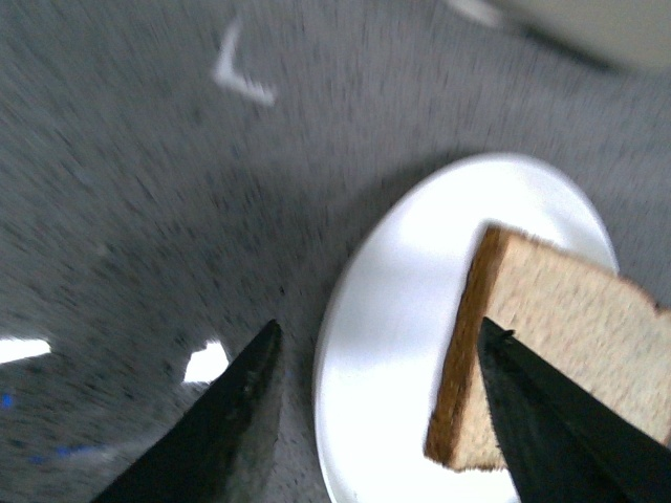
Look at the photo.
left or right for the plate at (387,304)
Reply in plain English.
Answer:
Right for the plate at (387,304).
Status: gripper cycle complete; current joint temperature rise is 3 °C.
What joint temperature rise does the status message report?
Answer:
3 °C
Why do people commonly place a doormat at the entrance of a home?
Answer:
A doormat allows people to wipe dirt and moisture from their shoes before entering.
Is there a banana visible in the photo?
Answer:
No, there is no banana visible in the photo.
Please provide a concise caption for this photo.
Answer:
A robot gripper is positioned above a brown-edged, bread-like slice on a dark, reflective surface.
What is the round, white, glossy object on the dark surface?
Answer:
It is a plate.
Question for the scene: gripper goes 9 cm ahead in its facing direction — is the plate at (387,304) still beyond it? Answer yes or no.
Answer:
no
